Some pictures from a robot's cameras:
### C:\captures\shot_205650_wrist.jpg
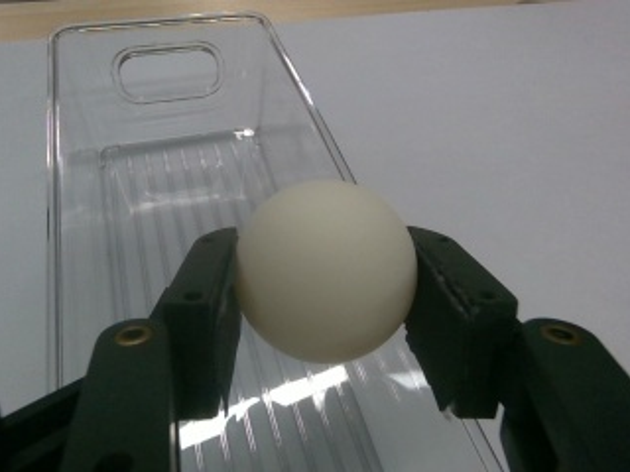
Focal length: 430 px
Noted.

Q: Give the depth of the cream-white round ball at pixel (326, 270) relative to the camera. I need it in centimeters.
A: 7.0cm
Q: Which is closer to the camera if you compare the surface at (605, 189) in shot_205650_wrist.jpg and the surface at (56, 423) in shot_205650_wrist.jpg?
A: the surface at (56, 423) in shot_205650_wrist.jpg
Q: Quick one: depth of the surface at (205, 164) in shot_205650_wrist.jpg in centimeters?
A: 24.0cm
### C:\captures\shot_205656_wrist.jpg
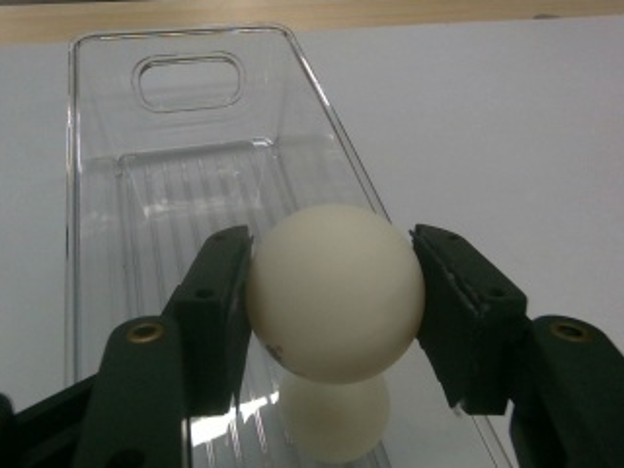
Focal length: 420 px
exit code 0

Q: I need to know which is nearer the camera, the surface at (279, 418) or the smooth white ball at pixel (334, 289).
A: the smooth white ball at pixel (334, 289)
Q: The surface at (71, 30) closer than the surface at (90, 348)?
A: no
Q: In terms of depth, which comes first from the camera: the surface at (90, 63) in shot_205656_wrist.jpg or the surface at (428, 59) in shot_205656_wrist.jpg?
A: the surface at (90, 63) in shot_205656_wrist.jpg
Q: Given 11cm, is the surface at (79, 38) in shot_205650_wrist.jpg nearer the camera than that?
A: no
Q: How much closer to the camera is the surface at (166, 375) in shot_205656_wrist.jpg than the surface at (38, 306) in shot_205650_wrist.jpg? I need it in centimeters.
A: 12.3cm
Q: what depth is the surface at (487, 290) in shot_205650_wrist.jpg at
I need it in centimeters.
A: 6.6cm
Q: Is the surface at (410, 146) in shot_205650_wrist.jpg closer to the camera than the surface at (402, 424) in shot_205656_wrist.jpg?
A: no
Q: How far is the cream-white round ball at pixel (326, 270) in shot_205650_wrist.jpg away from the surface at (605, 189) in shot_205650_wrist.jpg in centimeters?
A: 27.5cm
